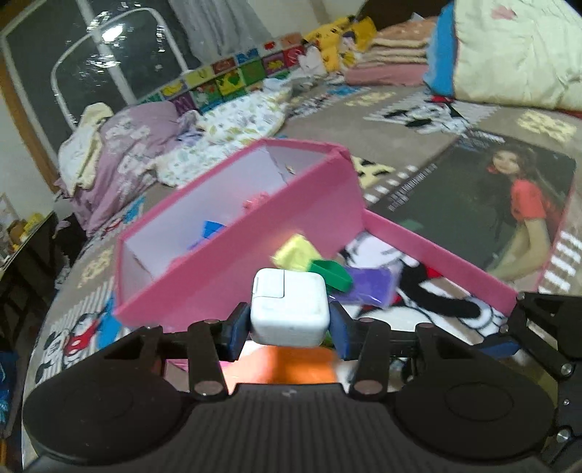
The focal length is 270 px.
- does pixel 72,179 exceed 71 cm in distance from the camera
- yes
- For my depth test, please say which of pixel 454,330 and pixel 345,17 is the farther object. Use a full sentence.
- Of pixel 454,330 and pixel 345,17, the one sitting further away is pixel 345,17.
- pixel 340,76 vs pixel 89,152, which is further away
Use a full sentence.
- Of the two, pixel 340,76 and pixel 89,152, the farther is pixel 340,76.
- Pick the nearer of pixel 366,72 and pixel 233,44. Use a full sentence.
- Measured from the camera, the closer of pixel 366,72 and pixel 233,44 is pixel 366,72.
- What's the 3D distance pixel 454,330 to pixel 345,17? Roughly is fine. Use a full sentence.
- As the crow flies, pixel 454,330 to pixel 345,17 is 201 cm.
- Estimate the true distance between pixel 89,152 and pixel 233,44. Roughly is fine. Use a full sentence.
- Going straight from pixel 89,152 to pixel 233,44 covers 110 cm.
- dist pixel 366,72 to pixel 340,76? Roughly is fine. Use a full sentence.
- Measured in 3D, the distance from pixel 366,72 to pixel 340,76 is 50 cm.
